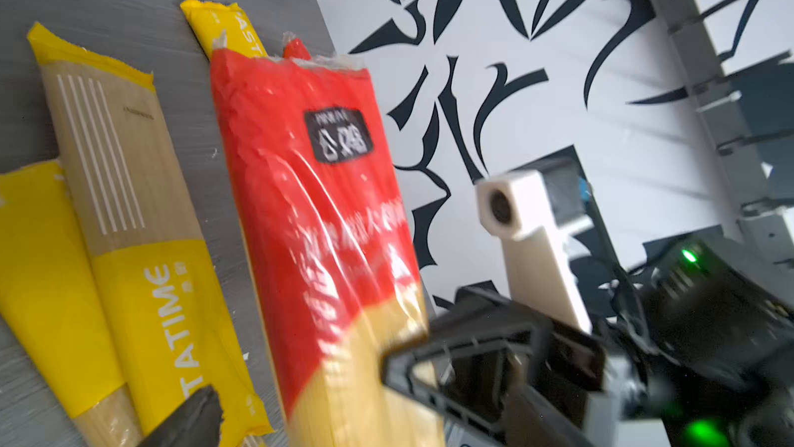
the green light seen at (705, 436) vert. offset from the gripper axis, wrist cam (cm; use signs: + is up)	-10.2
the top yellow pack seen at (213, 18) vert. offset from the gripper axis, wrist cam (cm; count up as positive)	10.5
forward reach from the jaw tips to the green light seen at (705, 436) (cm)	5.3
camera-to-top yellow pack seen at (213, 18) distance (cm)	37.1
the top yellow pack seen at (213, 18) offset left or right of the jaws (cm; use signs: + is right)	-15.7
